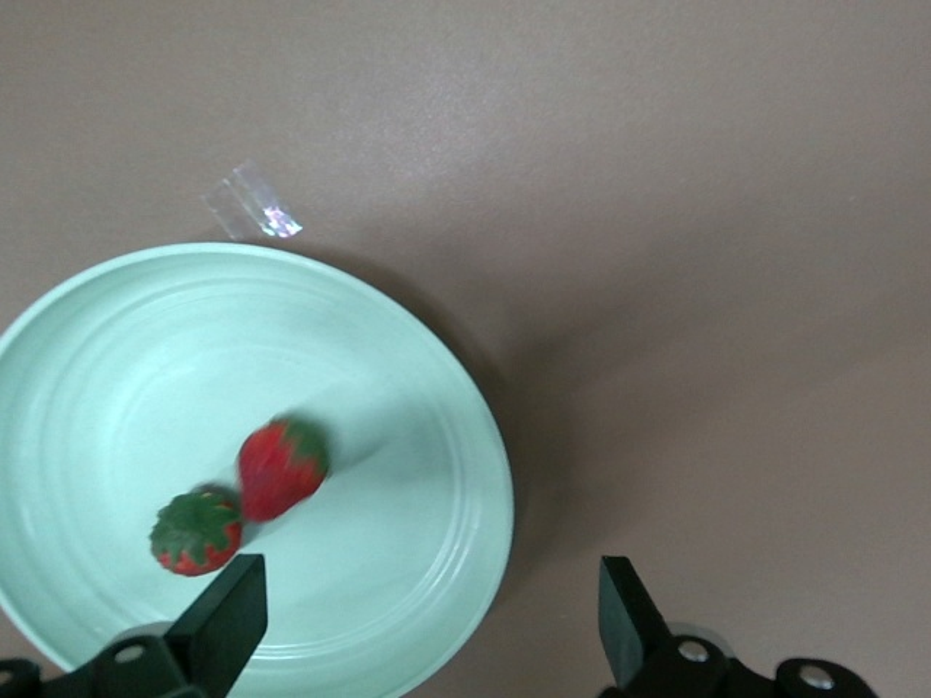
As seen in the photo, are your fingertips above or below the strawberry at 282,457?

below

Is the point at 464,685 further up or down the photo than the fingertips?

down

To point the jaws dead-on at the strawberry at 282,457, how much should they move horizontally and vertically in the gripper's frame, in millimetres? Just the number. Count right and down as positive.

[-59, -20]

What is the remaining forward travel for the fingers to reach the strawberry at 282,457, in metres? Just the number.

0.046

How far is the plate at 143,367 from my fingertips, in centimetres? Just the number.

13.4

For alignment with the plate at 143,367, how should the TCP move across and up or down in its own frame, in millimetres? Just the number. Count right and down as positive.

[-112, -54]

